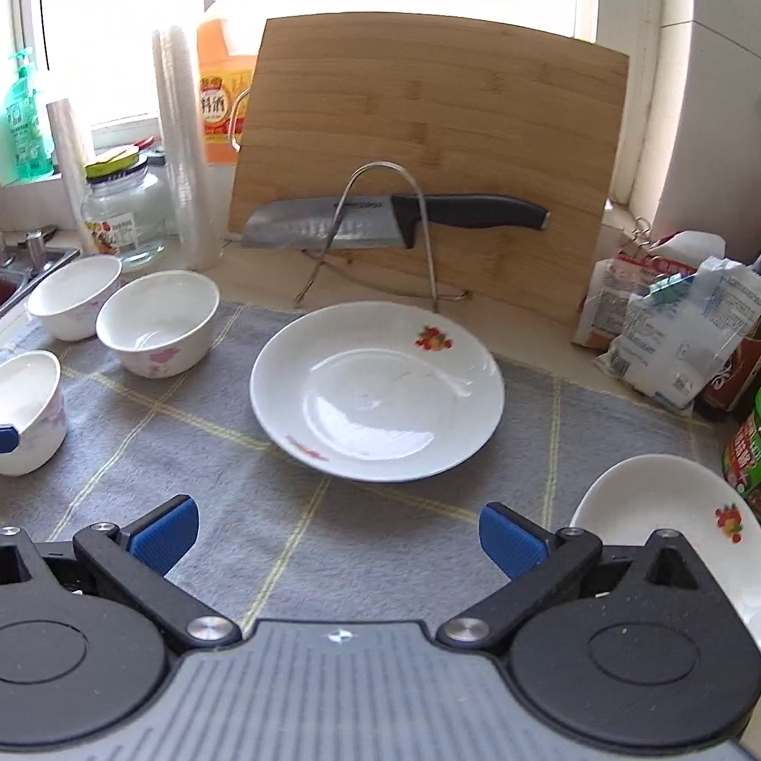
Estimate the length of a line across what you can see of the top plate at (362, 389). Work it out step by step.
True size: about 17.7 cm
Opposite edges: (250, 391), (503, 391)
Size in the image = 503 - 250 = 253 px
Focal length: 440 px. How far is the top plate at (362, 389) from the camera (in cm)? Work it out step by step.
Depth = focal length * true size / size in the image = 440 * 17.7 / 253 = 30.8 cm
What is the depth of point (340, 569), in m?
0.235
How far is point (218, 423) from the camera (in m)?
0.314
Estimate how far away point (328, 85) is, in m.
0.331
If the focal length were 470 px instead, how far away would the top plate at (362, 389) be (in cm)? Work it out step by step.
Depth = focal length * true size / size in the image = 470 * 17.7 / 253 = 32.9 cm
